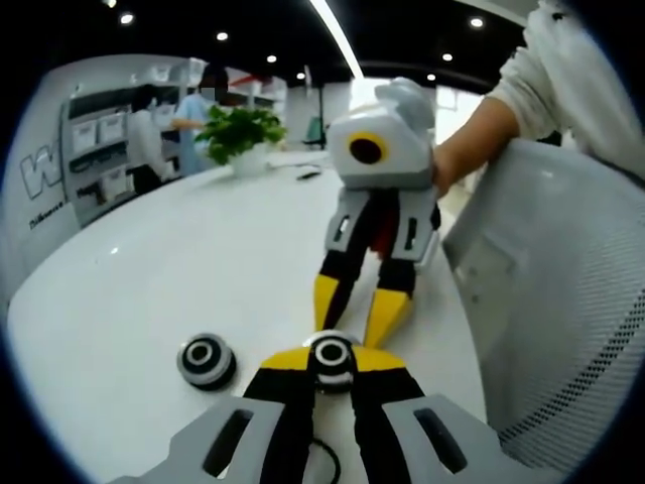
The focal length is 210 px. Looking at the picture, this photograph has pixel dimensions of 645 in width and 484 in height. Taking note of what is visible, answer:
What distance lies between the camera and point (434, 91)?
365.4 centimetres

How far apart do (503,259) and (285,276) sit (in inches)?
9.77

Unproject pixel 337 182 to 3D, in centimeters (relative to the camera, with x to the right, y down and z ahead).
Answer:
(2.5, -19.1, 60.8)

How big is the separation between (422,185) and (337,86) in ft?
18.58

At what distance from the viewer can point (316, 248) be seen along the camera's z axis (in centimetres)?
27.2

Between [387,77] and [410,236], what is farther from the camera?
[387,77]

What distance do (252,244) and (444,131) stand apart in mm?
5475

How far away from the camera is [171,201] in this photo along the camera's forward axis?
0.56 meters

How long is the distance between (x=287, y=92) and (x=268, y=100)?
1.46m

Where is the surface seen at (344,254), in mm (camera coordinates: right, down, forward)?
(12, 6, 164)

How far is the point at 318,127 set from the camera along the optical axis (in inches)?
73.33

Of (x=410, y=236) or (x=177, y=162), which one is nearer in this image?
(x=410, y=236)

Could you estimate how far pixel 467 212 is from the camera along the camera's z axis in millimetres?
256

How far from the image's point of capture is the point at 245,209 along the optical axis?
1.373ft

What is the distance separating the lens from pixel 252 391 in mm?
62

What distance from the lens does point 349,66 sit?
11.983 ft

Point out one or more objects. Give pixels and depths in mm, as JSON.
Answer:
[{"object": "potted plant", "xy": [240, 136], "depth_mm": 646}, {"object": "wheel", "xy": [332, 353], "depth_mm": 123}]

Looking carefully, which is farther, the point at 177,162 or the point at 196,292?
the point at 177,162
